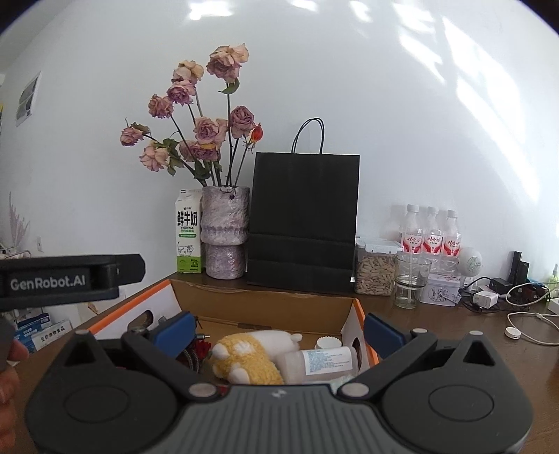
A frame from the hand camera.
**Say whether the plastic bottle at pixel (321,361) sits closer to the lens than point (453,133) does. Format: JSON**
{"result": true}

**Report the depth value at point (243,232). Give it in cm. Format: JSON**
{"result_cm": 65.5}

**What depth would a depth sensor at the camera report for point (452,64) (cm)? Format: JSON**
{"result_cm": 49.7}

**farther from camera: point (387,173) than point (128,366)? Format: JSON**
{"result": true}

